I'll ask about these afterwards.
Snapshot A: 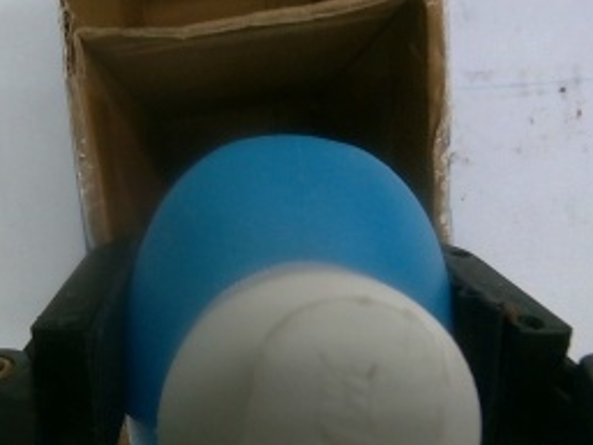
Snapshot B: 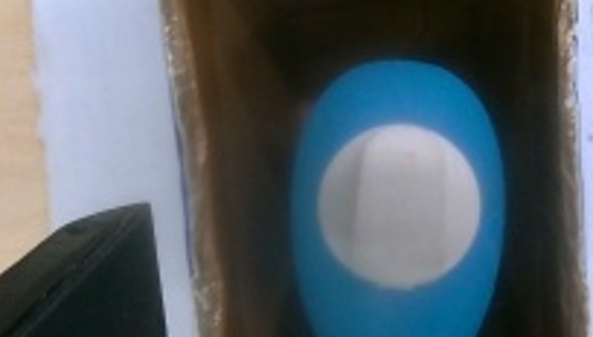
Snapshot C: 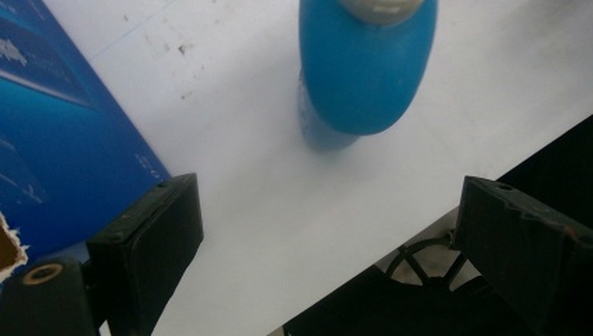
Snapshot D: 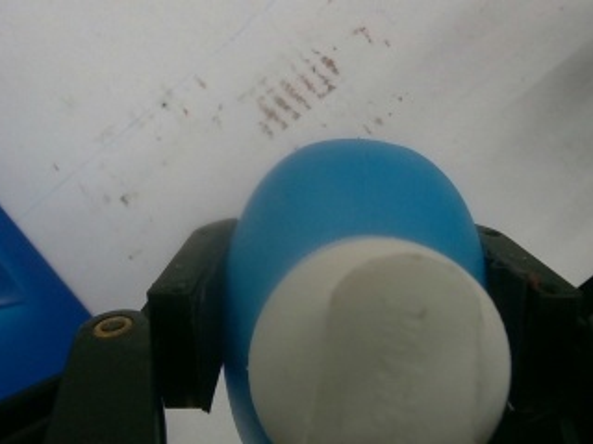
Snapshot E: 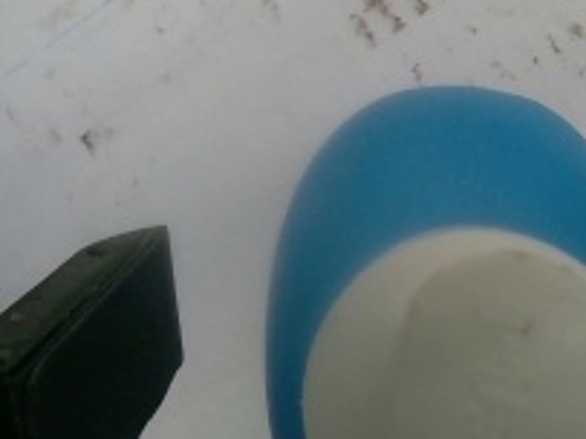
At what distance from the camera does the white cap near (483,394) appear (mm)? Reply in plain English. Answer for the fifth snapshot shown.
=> Close to 47 mm.
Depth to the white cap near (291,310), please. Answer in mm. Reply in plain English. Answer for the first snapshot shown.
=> Roughly 58 mm from the viewpoint.
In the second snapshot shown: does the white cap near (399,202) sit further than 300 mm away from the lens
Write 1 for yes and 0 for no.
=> 0
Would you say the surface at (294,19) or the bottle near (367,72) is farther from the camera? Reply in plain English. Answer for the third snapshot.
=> The surface at (294,19) is the farther one.
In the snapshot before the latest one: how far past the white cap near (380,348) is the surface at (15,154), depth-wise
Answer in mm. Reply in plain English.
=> It's 247 mm farther away.
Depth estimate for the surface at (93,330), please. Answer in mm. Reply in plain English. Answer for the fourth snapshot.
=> Looks like 68 mm.
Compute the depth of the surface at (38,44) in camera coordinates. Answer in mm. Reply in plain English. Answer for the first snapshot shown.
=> About 286 mm from the camera.
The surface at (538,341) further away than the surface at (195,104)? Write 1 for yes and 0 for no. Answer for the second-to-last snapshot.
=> 0
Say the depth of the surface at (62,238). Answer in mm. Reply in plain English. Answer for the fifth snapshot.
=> The surface at (62,238) sits about 265 mm away.
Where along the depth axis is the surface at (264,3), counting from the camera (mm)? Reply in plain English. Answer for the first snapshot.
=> Around 287 mm.
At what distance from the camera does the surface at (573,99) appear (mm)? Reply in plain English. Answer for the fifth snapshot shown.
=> It's roughly 228 mm from the lens.
